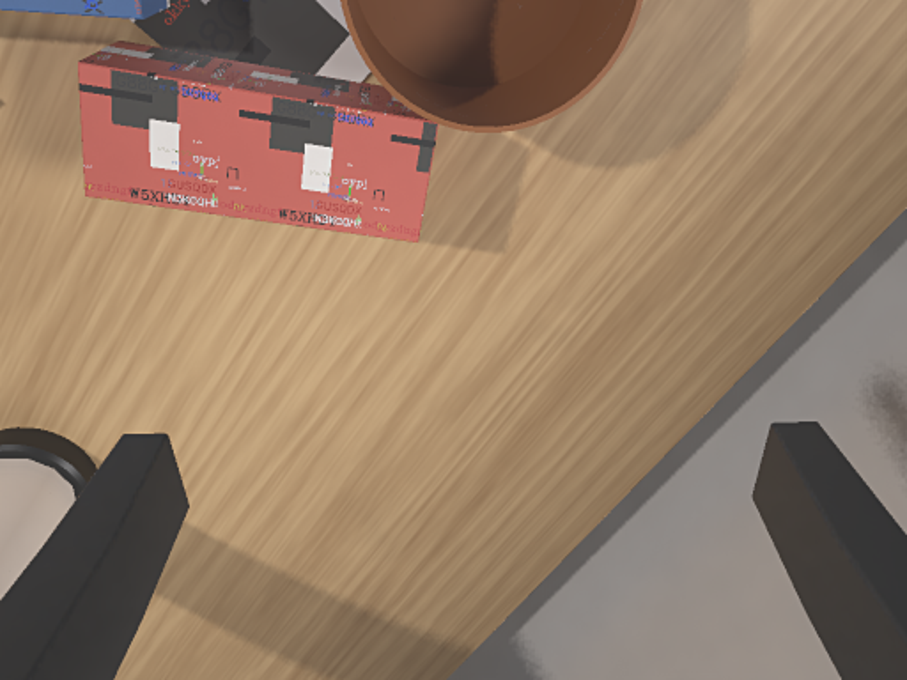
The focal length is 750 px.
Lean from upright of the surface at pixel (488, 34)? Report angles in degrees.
90 deg.
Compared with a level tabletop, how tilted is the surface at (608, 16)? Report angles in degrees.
90 deg.
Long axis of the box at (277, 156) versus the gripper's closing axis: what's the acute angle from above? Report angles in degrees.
12 deg.
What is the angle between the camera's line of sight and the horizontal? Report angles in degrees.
60 deg.
